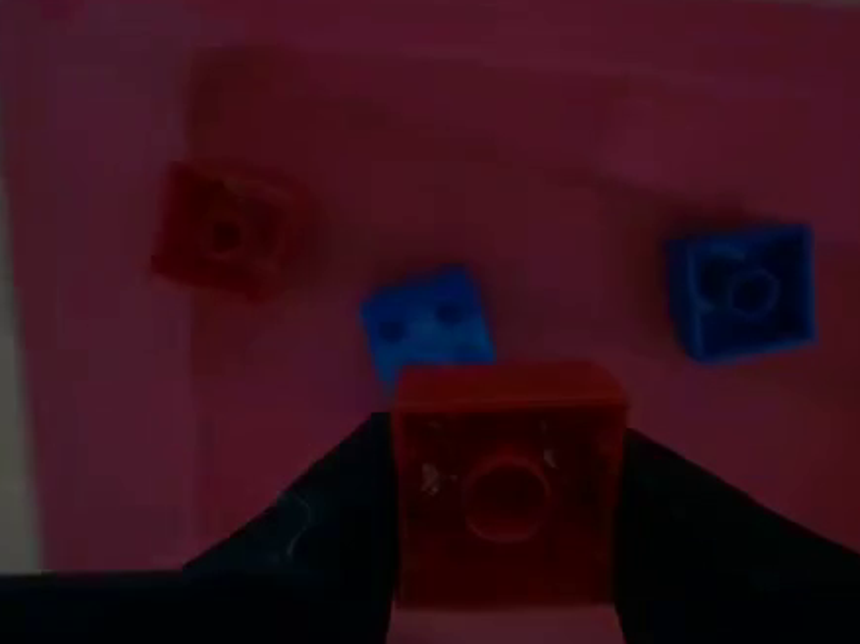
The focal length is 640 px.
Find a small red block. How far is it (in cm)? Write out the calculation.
Location: (509, 430)
Opposite edges: (509, 364), (509, 605)
Size in the image = 605 - 364 = 241 px
Actual size ≈ 3.3 cm
Depth = focal length · actual size / size in the image = 640 · 3.3 / 241 = 8.8 cm
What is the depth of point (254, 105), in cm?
17.5
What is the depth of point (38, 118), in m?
0.177
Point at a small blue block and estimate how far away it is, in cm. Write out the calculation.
Location: (741, 273)
Opposite edges: (736, 235), (752, 354)
Size in the image = √((752 - 736)² + (354 - 235)²) = 120 px
Actual size ≈ 3.3 cm
Depth = focal length · actual size / size in the image = 640 · 3.3 / 120 = 17.6 cm
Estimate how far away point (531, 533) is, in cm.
8.6
